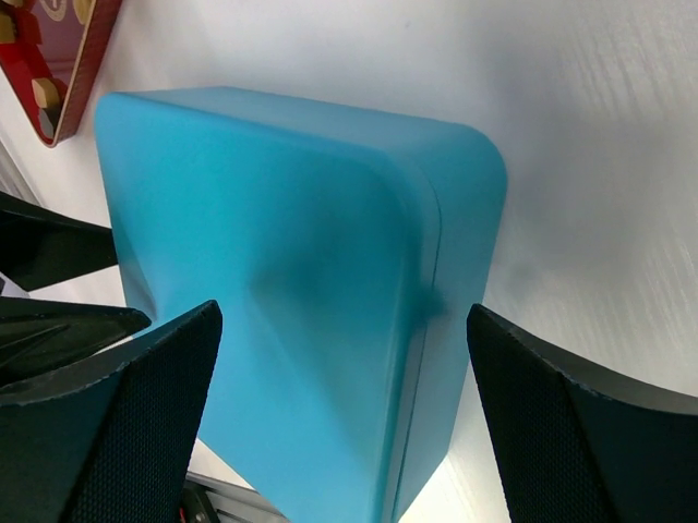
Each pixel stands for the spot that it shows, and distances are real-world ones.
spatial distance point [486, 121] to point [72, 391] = 14 cm.
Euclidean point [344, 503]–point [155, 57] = 27 cm.
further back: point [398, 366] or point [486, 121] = Point [486, 121].
